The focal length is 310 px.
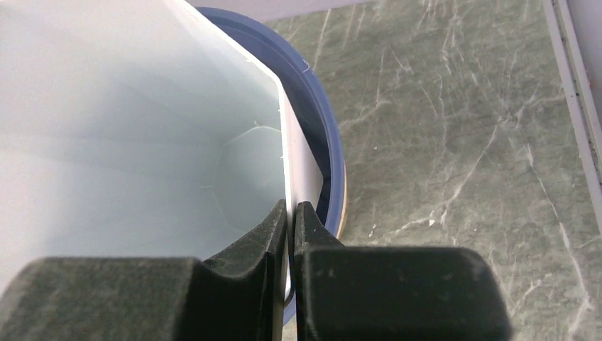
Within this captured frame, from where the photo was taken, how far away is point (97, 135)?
9.00 inches

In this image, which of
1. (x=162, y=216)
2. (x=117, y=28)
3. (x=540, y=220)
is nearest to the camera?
(x=117, y=28)

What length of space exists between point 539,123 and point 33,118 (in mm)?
553

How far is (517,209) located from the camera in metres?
0.408

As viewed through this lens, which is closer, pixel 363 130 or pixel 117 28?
pixel 117 28

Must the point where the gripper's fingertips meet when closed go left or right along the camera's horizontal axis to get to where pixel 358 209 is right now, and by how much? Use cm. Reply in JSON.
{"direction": "right", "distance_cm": 8.3}

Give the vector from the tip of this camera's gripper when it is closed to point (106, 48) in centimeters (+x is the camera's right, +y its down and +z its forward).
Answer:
(-11.9, -9.4, 4.1)

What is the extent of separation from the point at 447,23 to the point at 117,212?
1.737 feet

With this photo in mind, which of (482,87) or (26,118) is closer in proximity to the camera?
(26,118)

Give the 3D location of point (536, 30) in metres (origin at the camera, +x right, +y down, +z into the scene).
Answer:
(0.346, -0.209, 0.458)

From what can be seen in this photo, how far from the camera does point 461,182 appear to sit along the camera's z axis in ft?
1.419

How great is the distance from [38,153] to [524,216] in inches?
20.25

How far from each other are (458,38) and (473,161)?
0.662 ft

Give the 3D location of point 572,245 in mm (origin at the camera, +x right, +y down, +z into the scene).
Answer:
(335, 96, 383)

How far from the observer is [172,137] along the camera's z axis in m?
0.271

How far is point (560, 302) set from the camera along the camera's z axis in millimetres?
372

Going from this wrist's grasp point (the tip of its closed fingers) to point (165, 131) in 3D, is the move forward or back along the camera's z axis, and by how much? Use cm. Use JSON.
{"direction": "forward", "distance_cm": 11.4}

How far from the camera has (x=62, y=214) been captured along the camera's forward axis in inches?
8.67

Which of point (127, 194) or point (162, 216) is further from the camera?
point (162, 216)

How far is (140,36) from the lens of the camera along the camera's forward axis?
0.183 metres

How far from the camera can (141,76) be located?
0.214m

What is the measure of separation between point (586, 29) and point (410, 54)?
0.245m

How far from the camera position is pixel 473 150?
1.441ft

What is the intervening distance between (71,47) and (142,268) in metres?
0.212

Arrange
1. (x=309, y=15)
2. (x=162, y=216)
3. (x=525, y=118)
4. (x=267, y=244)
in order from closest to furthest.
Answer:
1. (x=267, y=244)
2. (x=162, y=216)
3. (x=525, y=118)
4. (x=309, y=15)

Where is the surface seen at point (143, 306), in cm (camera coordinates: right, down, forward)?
(-1.6, 1.4, 3.0)

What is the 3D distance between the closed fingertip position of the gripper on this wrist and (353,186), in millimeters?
328
